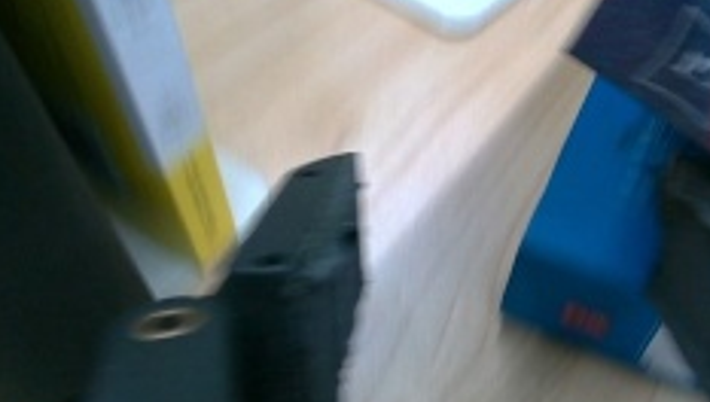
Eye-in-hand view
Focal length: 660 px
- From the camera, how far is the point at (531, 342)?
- 15.7 centimetres
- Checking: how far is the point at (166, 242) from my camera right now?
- 17.4 centimetres
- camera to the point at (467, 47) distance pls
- 22.4 centimetres
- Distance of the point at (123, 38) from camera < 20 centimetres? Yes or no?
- yes
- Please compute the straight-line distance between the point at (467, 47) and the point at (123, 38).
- 13.2 centimetres
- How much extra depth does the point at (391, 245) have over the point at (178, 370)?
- 11.0 centimetres
